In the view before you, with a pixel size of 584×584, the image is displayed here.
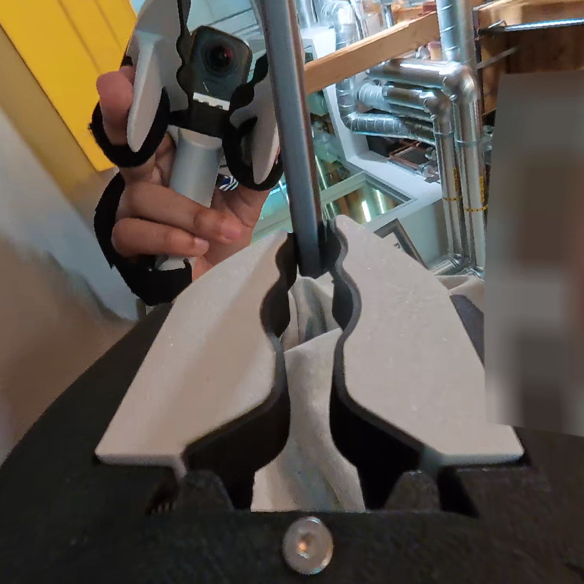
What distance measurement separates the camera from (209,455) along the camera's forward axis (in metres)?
0.07

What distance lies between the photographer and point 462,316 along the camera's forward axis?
0.289 ft

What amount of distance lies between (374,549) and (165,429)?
0.04m

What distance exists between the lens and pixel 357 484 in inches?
11.58

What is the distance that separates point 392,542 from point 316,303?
41.5cm

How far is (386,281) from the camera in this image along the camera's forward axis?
3.90 inches

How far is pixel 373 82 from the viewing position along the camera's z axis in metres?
3.87

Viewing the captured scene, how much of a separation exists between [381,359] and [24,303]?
165mm

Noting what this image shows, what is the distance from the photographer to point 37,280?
0.666 ft

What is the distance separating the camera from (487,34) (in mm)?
2616

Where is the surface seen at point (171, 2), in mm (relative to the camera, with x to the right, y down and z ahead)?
(-46, -114, 159)

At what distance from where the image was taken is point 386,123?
12.361 feet

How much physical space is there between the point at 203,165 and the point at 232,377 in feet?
0.64

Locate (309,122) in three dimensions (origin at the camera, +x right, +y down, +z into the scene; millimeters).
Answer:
(6, -49, 116)

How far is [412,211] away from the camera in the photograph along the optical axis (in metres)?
3.35

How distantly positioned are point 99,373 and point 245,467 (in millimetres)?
32

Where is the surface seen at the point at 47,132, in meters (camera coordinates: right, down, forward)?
(-0.186, -0.124, 0.324)
